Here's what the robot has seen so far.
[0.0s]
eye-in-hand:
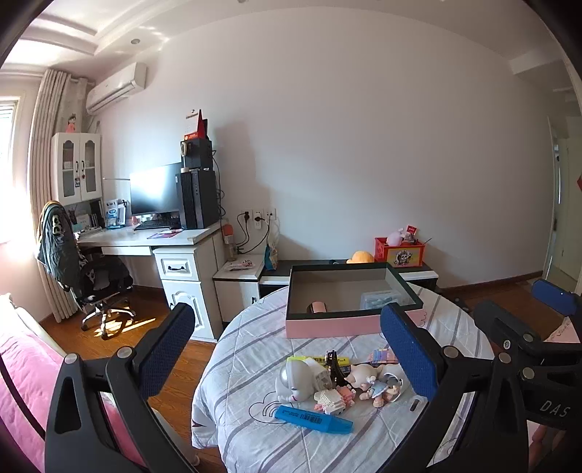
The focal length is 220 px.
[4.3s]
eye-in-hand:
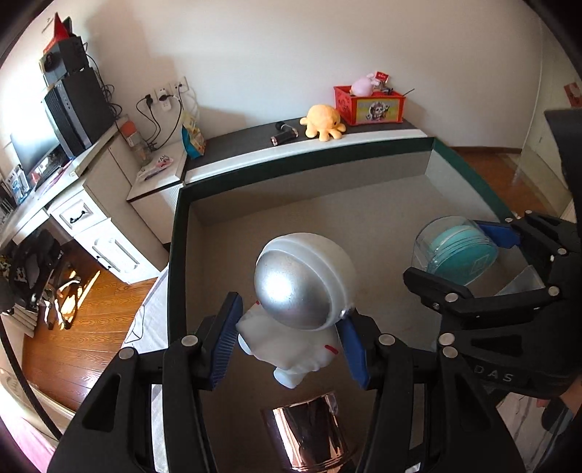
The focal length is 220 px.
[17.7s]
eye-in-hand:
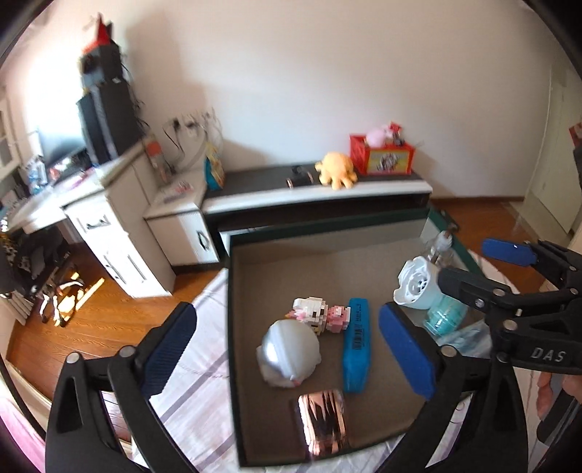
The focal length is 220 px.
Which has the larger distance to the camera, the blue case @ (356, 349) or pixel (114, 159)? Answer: pixel (114, 159)
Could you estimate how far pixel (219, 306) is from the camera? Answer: 0.25 metres
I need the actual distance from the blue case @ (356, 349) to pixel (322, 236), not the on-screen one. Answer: 0.14 metres
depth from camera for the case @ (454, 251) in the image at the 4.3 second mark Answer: 0.11 metres
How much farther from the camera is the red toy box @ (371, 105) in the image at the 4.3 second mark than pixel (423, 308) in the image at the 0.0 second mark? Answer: 0.45 metres
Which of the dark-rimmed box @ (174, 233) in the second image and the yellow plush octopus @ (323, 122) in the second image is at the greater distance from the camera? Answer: the yellow plush octopus
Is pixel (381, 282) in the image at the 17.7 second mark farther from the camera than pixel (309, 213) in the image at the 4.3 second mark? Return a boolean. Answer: true
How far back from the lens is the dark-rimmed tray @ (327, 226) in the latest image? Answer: 0.27 metres
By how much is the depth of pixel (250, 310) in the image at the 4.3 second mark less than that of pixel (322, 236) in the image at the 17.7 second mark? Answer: 0.17 metres
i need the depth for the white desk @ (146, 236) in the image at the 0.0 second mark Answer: 1.29 metres
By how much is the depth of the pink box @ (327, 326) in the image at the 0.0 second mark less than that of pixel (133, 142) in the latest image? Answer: 0.46 metres
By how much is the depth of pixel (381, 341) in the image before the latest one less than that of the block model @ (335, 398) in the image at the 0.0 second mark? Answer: 0.17 metres
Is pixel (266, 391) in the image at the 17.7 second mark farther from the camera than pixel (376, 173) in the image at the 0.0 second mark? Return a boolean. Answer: false
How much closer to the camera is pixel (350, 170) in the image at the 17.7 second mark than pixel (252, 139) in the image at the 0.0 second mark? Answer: 0.50 metres
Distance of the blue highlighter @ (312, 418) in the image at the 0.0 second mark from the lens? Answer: 0.22 metres
